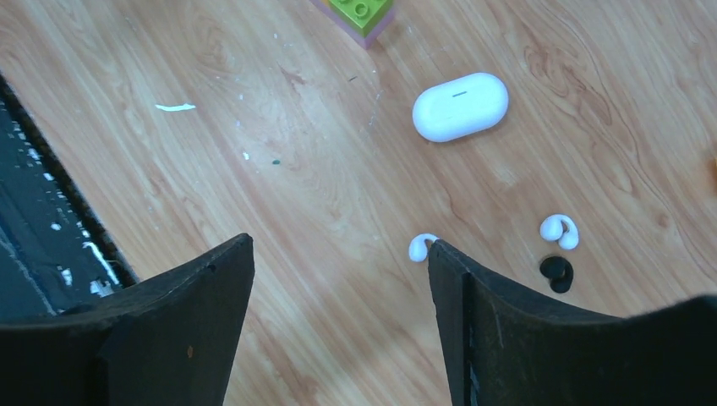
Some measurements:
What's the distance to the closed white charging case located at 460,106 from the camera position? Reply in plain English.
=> Looking through the camera, the closed white charging case located at 460,106 is about 24.8 centimeters away.
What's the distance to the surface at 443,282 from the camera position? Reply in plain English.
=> Looking through the camera, the surface at 443,282 is about 12.2 centimeters away.
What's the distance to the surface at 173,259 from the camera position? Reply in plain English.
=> Looking through the camera, the surface at 173,259 is about 29.8 centimeters away.
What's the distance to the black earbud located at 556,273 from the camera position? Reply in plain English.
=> Looking through the camera, the black earbud located at 556,273 is about 26.1 centimeters away.
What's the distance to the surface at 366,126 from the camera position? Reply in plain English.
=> Looking through the camera, the surface at 366,126 is about 27.8 centimeters away.
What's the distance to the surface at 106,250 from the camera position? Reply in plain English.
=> Looking through the camera, the surface at 106,250 is about 30.7 centimeters away.
